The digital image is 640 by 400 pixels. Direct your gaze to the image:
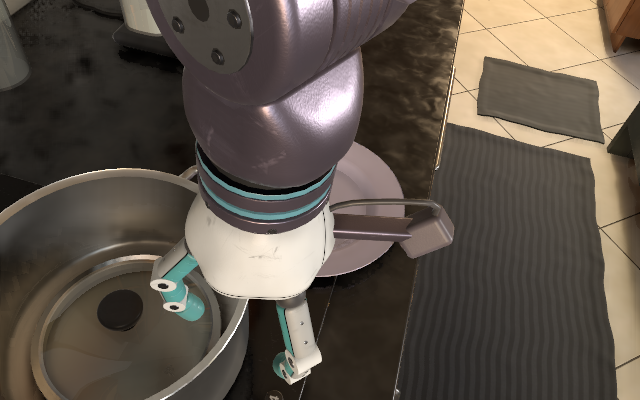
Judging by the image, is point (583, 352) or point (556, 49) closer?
point (583, 352)

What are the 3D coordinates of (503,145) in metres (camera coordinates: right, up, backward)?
(0.777, 0.231, -2.144)

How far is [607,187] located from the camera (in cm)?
204.3

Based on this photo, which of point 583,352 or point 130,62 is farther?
point 583,352

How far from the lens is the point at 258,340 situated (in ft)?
1.722

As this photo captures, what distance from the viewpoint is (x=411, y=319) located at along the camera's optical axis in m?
1.568

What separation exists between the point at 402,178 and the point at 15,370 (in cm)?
49.9

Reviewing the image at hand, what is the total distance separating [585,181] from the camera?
6.699 ft

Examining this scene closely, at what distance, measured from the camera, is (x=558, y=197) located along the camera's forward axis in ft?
6.473

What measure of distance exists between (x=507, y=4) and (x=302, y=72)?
3240 millimetres

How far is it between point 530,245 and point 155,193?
1590mm

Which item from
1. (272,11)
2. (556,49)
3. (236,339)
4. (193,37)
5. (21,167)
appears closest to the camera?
(272,11)

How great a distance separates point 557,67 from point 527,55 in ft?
0.526

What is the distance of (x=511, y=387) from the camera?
4.791ft

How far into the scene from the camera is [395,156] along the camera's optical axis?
0.731 m

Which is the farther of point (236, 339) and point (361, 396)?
point (361, 396)

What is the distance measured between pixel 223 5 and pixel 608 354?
1.766 meters

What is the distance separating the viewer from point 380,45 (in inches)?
36.04

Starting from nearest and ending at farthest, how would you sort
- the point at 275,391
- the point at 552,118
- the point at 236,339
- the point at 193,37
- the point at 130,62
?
the point at 193,37, the point at 236,339, the point at 275,391, the point at 130,62, the point at 552,118

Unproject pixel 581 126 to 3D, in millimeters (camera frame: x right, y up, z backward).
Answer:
(1175, 330, -2276)

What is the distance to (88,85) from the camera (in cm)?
77.2

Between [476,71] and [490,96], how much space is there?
0.202 m

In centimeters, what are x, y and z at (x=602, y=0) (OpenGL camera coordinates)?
(173.7, 122.7, -311.4)
